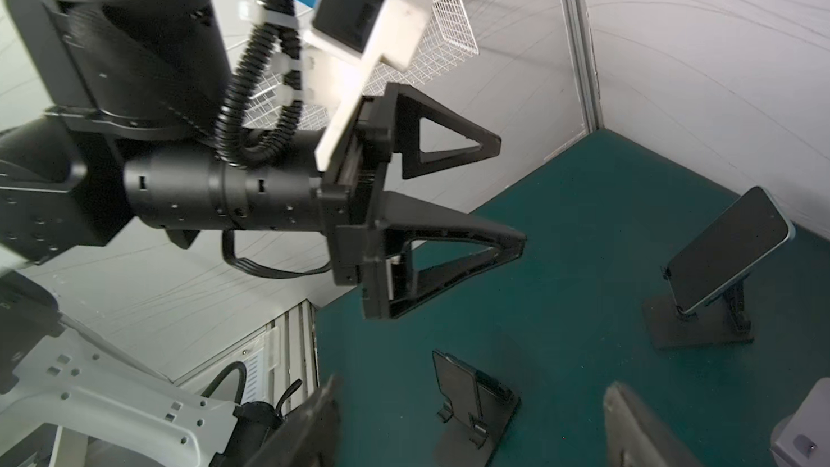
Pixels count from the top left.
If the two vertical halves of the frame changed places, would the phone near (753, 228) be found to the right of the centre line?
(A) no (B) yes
(A)
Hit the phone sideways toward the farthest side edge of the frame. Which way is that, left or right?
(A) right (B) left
(B)
